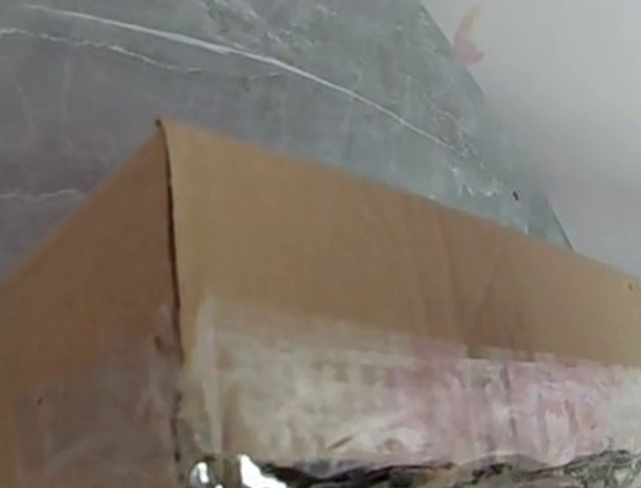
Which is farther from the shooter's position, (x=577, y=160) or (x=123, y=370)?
(x=577, y=160)

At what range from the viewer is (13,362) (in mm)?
163

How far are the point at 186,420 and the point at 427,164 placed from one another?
39.4 cm

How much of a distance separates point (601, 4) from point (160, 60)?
1.396 ft

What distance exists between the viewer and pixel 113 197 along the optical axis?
12.7 centimetres

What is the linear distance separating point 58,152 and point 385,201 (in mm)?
189

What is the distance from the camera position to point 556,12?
575mm

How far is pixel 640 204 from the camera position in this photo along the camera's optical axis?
2.051 feet

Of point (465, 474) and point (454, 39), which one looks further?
point (454, 39)

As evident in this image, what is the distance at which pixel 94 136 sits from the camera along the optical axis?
0.971 ft

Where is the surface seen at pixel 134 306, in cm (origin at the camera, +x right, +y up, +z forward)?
(-3.2, -1.1, 11.5)

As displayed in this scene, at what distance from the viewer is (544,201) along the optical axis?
59.2 centimetres

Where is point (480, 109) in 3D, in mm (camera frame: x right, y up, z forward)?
(140, 112, 563)

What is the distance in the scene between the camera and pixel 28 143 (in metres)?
0.272

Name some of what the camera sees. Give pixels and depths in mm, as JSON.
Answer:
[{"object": "cardboard box", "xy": [364, 269], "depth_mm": 133}]

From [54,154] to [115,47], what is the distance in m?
0.074

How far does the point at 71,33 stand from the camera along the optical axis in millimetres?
305

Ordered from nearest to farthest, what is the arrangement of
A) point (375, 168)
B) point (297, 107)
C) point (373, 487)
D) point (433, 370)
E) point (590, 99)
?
point (373, 487)
point (433, 370)
point (297, 107)
point (375, 168)
point (590, 99)
